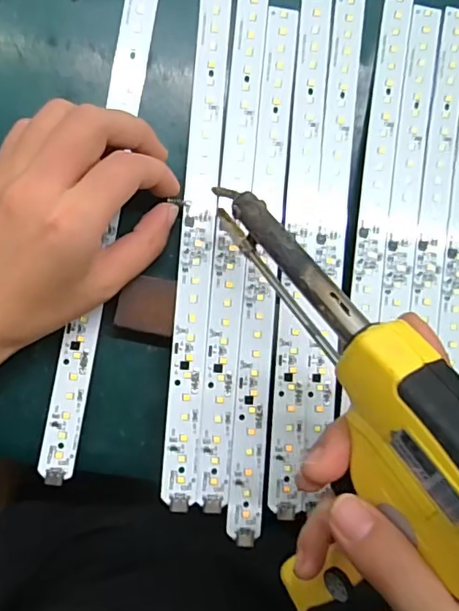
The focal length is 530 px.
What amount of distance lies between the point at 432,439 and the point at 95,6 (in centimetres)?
27.0

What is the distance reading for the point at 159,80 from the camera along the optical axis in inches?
11.38

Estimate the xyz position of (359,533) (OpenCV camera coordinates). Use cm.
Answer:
(4.5, 7.9, 18.6)

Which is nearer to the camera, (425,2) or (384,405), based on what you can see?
(384,405)

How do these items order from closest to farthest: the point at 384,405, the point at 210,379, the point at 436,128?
the point at 384,405 → the point at 210,379 → the point at 436,128

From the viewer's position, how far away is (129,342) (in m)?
0.293

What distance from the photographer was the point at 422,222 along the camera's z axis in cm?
30.1

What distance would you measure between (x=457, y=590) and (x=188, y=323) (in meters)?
0.162

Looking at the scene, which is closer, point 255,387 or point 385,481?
point 385,481

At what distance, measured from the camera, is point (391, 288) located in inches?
11.61

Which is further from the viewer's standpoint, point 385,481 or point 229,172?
point 229,172

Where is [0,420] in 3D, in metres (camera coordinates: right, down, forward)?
(-0.123, 0.062, 0.290)

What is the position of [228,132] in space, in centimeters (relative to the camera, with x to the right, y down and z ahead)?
(-0.1, -9.5, 28.8)

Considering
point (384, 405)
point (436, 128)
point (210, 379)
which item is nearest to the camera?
point (384, 405)

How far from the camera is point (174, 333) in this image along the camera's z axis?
0.275 m

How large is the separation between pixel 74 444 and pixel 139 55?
21.1cm

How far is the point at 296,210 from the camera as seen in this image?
29.0 centimetres

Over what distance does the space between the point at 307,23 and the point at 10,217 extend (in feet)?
0.645

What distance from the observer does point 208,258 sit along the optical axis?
11.09 inches

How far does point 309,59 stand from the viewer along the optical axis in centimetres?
29.5

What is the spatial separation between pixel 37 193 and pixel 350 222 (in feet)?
0.539

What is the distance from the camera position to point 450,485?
166 millimetres

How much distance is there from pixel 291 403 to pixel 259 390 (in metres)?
0.018
